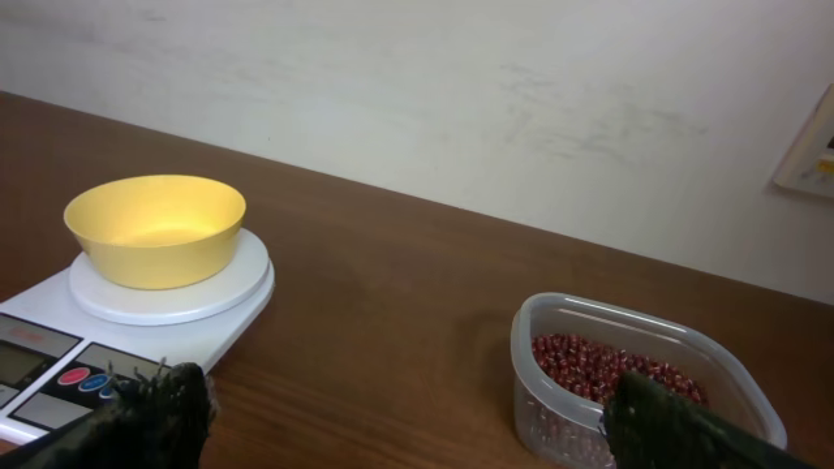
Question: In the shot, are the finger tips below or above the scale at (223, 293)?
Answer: The finger tips appear below the scale at (223, 293) in the shot.

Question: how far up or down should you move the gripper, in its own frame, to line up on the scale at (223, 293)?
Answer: Move the gripper 10.3 centimetres down.

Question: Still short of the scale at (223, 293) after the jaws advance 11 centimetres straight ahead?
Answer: yes

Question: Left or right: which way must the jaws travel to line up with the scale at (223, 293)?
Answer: Confirmed: left.

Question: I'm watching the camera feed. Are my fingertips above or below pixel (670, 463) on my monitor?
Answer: The fingertips appear above pixel (670, 463) in the picture.

